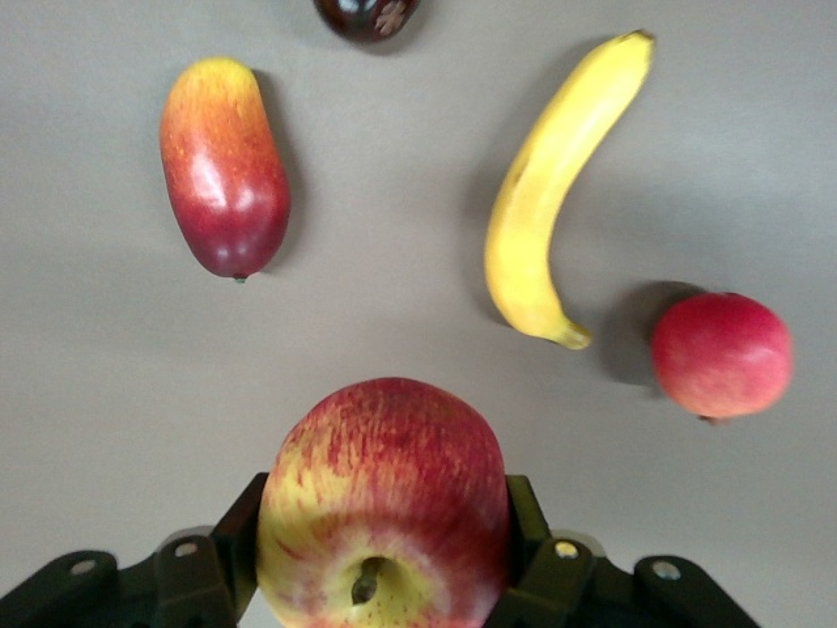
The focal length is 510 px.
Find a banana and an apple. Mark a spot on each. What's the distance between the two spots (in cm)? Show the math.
Banana: pixel (594, 97), depth ≈ 27.4 cm
Apple: pixel (382, 533), depth ≈ 11.3 cm
Difference across the image ≈ 19.7 cm
Depth difference = 27.4 - 11.3 = 16.1 cm
Total distance = sqrt(difference across the image^2 + depth difference^2) = sqrt(19.7^2 + 16.1^2) = 25.4 cm
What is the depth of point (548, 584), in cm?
9.8
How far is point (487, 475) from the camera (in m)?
0.131
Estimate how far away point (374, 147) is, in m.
0.318
